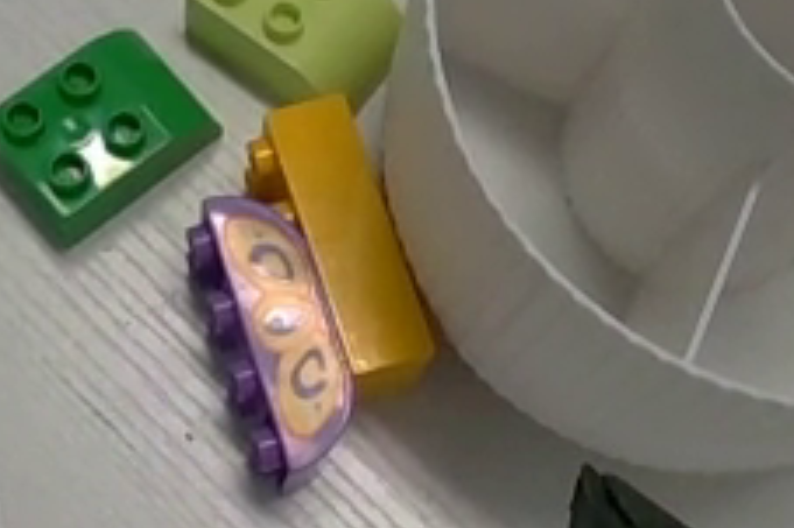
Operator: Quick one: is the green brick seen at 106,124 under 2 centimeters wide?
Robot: no
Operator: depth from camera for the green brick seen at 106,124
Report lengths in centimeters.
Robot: About 31.1 centimeters.
